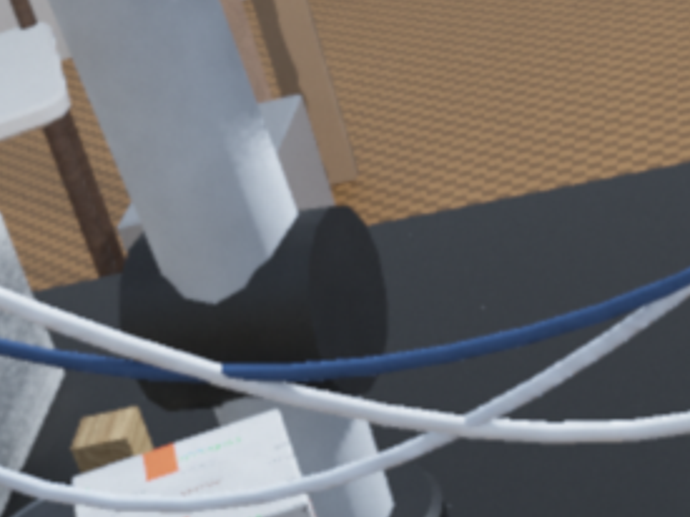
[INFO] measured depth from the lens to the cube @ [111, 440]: 106 cm
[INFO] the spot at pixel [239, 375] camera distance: 46 cm
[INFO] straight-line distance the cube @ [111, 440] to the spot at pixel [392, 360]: 62 cm
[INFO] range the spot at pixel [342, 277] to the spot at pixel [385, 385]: 26 cm
